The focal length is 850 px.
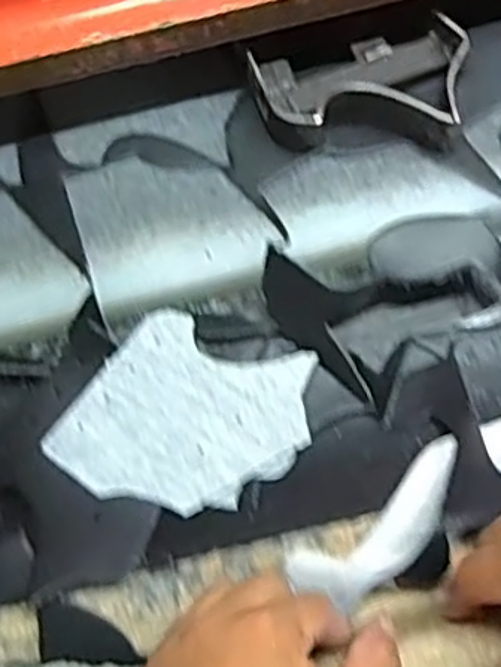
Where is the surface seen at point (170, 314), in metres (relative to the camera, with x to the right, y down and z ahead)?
(-0.043, -0.010, 0.470)

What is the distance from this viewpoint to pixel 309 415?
45.4 centimetres

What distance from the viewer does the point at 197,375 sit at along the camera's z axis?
0.464m

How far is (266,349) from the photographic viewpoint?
47.6 centimetres

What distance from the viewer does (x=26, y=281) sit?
461mm

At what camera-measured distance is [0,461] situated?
0.464 metres

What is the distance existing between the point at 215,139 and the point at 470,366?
188mm

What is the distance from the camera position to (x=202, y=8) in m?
0.422

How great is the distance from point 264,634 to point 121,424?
16.1 centimetres

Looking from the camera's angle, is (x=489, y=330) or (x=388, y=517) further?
(x=489, y=330)

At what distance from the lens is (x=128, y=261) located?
461 millimetres

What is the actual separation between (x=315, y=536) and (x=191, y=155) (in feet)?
0.710

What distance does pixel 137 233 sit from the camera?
465 millimetres

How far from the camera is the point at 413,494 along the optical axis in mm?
423

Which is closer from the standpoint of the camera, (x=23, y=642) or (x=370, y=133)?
(x=23, y=642)

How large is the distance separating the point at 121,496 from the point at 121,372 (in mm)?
66

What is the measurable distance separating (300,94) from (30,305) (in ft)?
0.594

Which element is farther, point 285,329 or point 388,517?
point 285,329

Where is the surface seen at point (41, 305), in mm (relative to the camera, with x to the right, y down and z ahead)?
(-109, -14, 458)

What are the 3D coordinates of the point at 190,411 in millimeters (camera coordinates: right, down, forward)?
(-32, 42, 458)

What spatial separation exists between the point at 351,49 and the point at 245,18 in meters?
0.069
